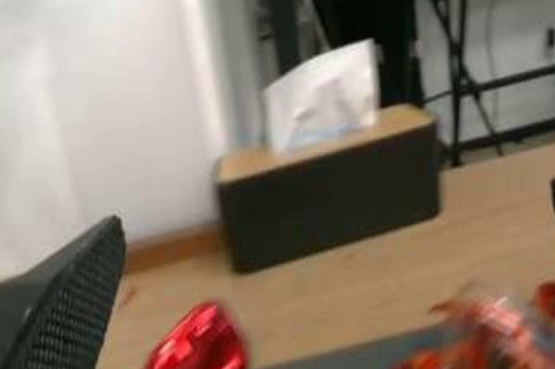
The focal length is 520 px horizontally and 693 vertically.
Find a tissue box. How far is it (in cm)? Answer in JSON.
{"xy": [325, 195], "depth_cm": 52.1}
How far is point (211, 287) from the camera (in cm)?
52.3
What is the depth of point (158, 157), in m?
0.576
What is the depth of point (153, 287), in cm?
55.1
